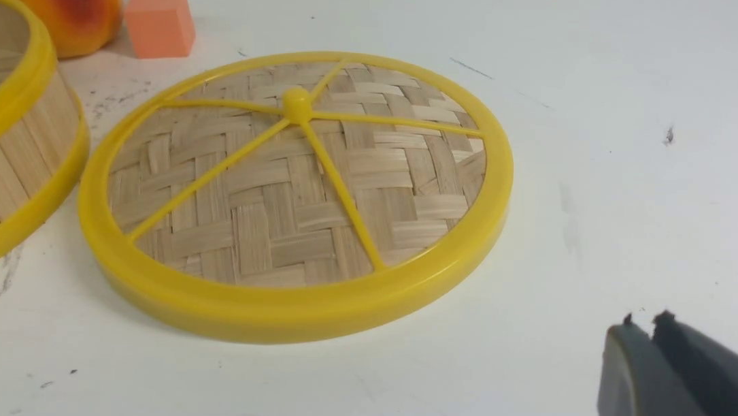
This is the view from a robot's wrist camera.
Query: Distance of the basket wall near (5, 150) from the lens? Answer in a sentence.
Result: The camera is separated from the basket wall near (5, 150) by 297 millimetres.
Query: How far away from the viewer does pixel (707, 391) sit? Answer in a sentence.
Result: In this image, the depth of pixel (707, 391) is roughly 95 millimetres.
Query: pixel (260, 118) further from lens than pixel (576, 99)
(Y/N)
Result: N
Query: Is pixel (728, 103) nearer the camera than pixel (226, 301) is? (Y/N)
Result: N
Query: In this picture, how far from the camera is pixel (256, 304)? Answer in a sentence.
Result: The estimated depth of pixel (256, 304) from the camera is 259 millimetres.
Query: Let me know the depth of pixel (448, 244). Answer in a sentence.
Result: The depth of pixel (448, 244) is 275 millimetres.
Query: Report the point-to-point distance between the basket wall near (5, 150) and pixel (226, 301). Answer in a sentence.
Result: Pixel (226, 301) lies at a distance from the basket wall near (5, 150) of about 134 millimetres.
